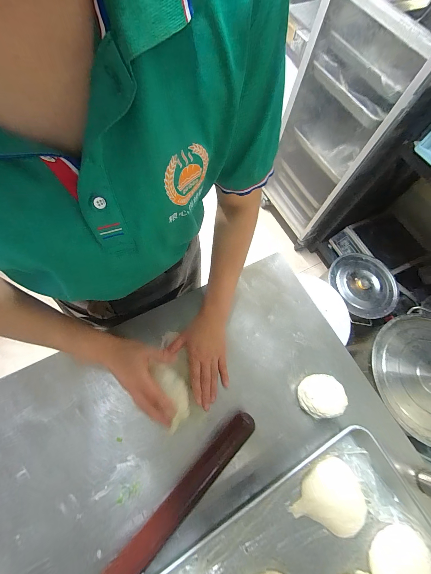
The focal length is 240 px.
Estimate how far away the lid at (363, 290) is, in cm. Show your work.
Edge pixels: (329, 283), (397, 283)
Physical span: about 31.4 cm
Span in the image = 397 - 329 = 68 px
Distance = focal length * physical span / span in the image = 240 * 31.4 / 68 = 110.8 cm
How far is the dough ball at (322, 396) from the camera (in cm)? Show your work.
Edge pixels: (296, 397), (347, 398)
Physical span: about 9.5 cm
Span in the image = sqrt((347 - 296)^2 + (398 - 397)^2) = 51 px
Distance = focal length * physical span / span in the image = 240 * 9.5 / 51 = 44.7 cm
